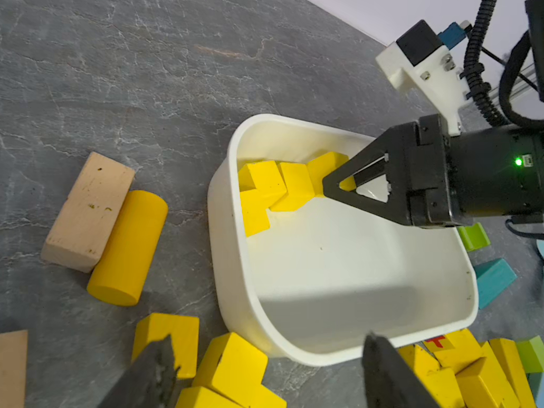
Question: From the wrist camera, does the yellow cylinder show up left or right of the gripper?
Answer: Left

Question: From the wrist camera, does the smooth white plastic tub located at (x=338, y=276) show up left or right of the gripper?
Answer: Right

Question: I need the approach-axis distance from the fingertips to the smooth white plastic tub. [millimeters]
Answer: 181 millimeters

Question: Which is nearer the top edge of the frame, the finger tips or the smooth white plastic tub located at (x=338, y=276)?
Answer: The smooth white plastic tub located at (x=338, y=276)

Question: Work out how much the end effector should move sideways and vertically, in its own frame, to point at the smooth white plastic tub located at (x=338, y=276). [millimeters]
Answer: Right: 71 millimeters, down: 148 millimeters

